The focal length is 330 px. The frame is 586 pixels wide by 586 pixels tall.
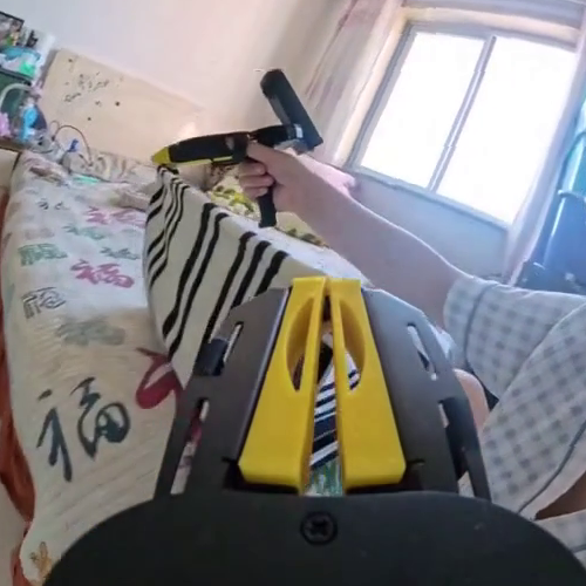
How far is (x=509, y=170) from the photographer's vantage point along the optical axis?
5.652 ft

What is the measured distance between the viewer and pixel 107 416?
0.864ft

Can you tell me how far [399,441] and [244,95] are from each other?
9.711ft

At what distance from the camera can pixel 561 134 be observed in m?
1.25

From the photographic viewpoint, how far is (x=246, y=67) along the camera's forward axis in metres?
2.31

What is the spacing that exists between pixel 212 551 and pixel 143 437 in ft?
0.83

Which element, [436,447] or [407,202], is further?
[407,202]

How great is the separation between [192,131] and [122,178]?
3.528 feet

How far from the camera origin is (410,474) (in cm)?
6.1

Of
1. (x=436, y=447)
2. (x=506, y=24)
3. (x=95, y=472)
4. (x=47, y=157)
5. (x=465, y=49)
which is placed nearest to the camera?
(x=436, y=447)

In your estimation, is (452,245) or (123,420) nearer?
(123,420)

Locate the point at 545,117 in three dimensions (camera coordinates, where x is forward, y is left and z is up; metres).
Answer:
(1.529, -1.632, 1.131)

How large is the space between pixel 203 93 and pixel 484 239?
7.489 ft

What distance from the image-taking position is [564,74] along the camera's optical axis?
1395mm

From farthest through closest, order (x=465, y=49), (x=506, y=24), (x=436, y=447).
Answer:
(x=465, y=49), (x=506, y=24), (x=436, y=447)

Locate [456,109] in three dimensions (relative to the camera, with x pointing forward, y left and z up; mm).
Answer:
(1980, -1187, 1348)

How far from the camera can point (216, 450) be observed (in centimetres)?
6.7

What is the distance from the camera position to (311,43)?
8.223 ft

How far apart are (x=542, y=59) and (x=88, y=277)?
2813mm

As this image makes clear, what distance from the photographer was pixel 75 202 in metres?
0.89

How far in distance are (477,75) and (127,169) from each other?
2.45 meters

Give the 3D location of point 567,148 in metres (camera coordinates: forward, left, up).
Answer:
(1.237, -1.453, 0.757)

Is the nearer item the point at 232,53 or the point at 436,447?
the point at 436,447
